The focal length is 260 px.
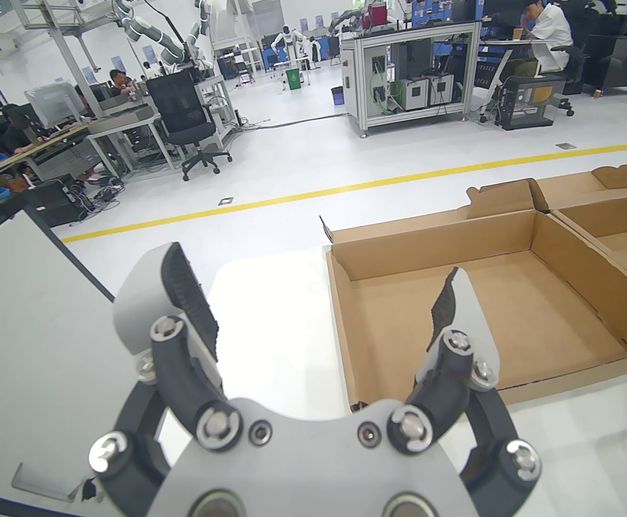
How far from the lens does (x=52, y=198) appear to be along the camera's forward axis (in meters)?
2.568

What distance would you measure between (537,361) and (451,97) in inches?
132.04

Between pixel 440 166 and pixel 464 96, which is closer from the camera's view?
pixel 440 166

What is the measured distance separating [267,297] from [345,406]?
20.7cm

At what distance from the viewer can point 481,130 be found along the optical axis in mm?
2545

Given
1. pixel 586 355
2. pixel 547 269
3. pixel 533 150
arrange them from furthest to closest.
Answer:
pixel 533 150
pixel 547 269
pixel 586 355

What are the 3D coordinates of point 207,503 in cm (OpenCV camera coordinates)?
(-2.1, 4.9, 4.9)

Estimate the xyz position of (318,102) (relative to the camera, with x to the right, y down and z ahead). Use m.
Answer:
(0.078, -2.664, 4.298)

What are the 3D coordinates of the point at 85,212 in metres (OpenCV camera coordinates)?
(-2.577, -0.520, 2.789)

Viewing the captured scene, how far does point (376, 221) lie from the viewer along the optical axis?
173.2 centimetres

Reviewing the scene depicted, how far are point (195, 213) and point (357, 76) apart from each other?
2.125m

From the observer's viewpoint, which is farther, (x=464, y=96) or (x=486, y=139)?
(x=464, y=96)

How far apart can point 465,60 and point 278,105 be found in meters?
3.089

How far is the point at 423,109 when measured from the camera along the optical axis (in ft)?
9.075

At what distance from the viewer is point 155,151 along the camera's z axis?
361.9 centimetres

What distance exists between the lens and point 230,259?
5.631ft

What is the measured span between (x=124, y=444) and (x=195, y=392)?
2.1 centimetres

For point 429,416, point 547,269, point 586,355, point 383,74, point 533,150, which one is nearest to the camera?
point 429,416

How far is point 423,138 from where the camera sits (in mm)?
2613

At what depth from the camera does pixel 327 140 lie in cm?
304.4

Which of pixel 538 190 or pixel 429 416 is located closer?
pixel 429 416

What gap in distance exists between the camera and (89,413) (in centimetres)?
45.5

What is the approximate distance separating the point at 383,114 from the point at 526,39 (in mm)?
1478
